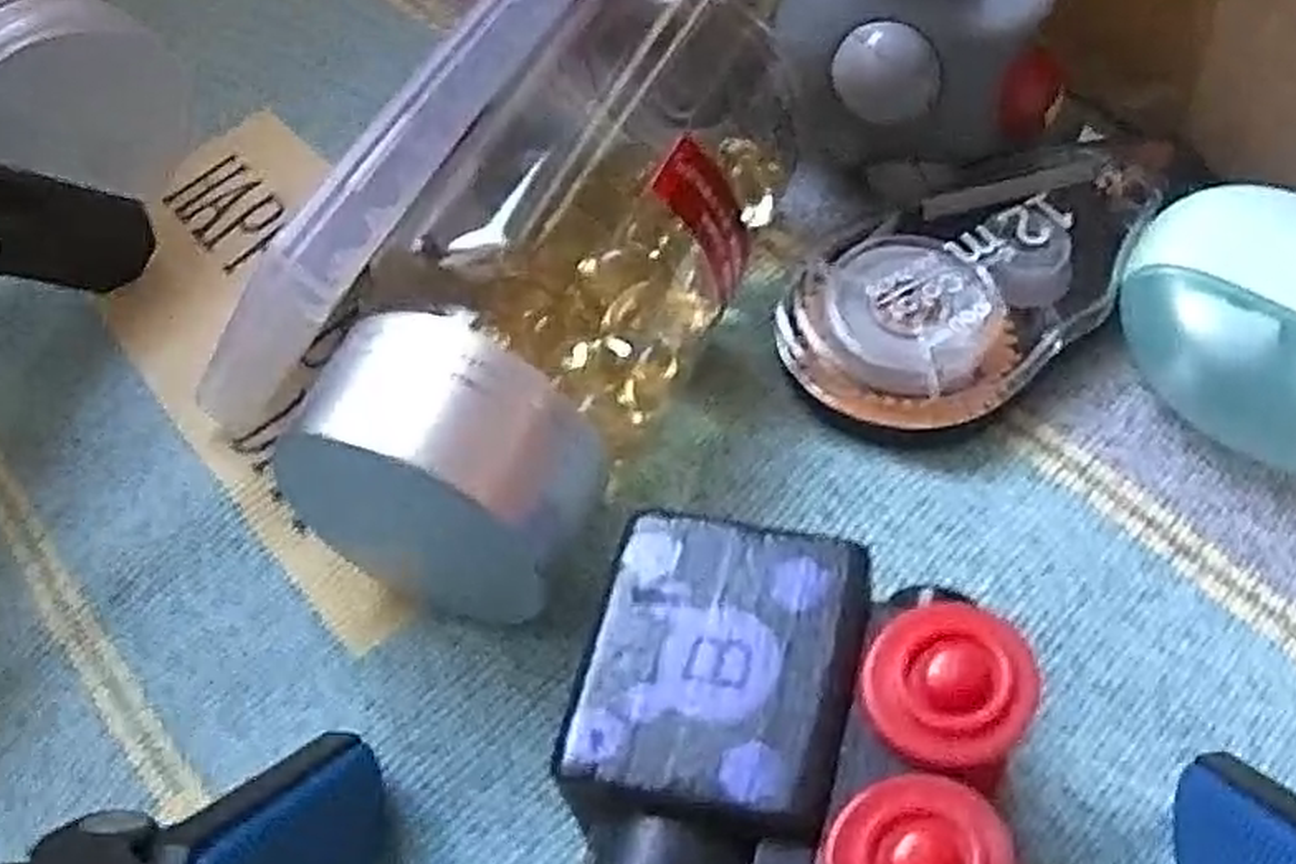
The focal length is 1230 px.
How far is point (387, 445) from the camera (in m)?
0.133
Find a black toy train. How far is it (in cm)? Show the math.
Location: (784, 755)
Opposite edges: (571, 697), (1012, 843)
Apparent span = √((1012 - 571)² + (843 - 697)²) = 465 px
True span ≈ 4.9 cm
Depth = focal length · true span / apparent span = 1230 · 4.9 / 465 = 13.0 cm
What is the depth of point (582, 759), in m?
0.126
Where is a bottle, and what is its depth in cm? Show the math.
Location: (544, 294)
Opposite edges: (408, 201), (687, 365)
Apparent span = √((687 - 408)² + (365 - 201)²) = 324 px
True span ≈ 4.4 cm
Depth = focal length · true span / apparent span = 1230 · 4.4 / 324 = 16.7 cm
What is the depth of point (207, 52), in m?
0.240
